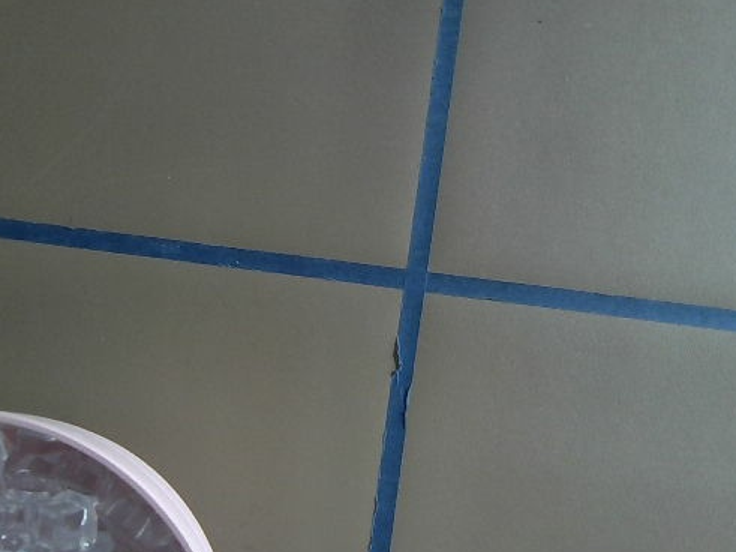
The picture puts the point at (x=75, y=38) at a depth of 341 mm.
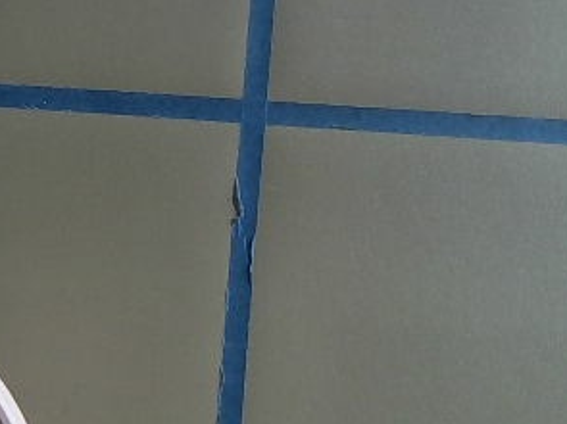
The picture puts the point at (x=371, y=380) at a depth of 368 mm.
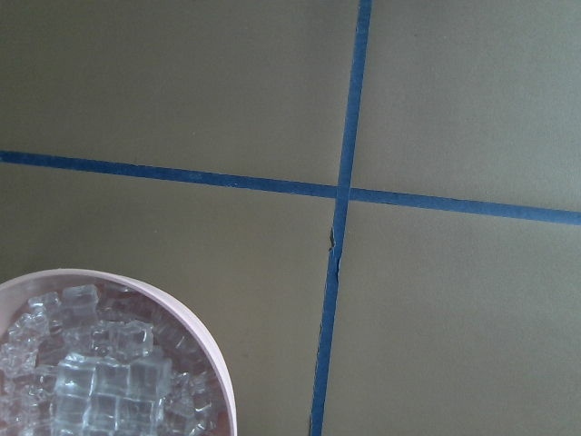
The picture puts the point at (x=259, y=343) at a depth of 342 mm.
